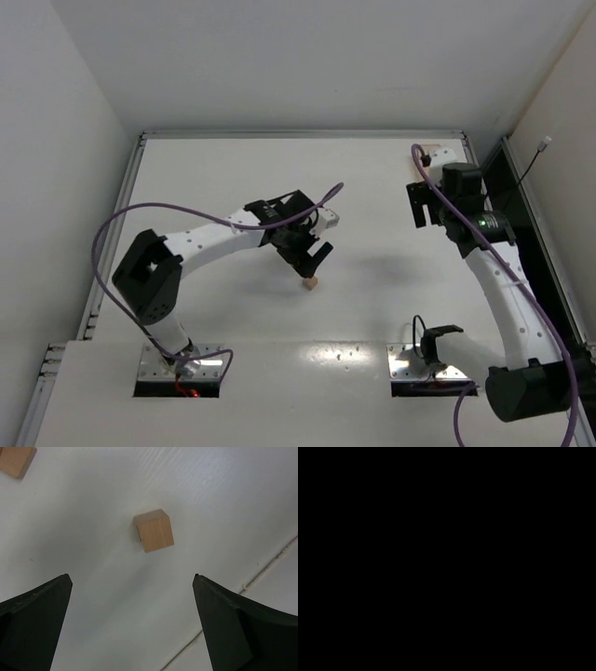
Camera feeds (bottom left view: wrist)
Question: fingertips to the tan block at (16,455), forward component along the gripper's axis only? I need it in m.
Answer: 0.086 m.

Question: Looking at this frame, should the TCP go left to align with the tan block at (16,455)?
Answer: yep

